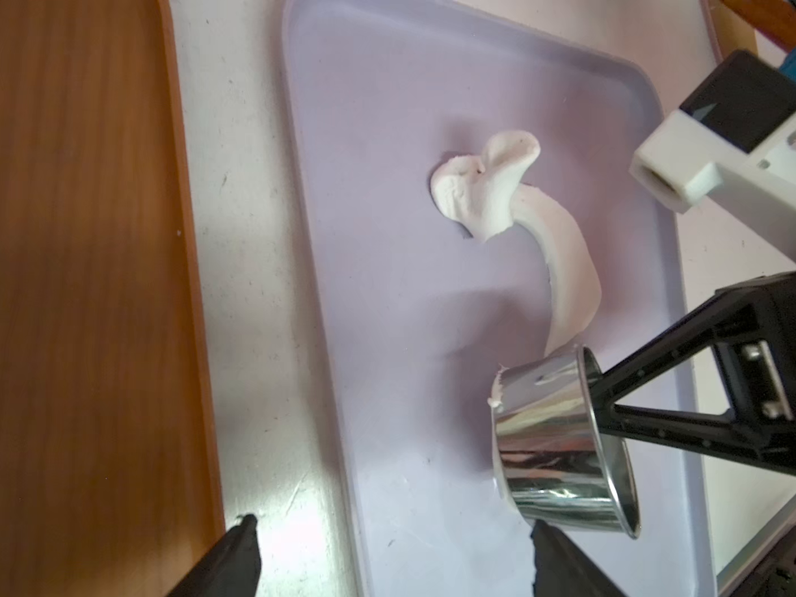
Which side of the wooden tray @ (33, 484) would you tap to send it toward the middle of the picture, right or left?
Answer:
Left
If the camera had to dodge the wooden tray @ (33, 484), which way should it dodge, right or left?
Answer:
Right
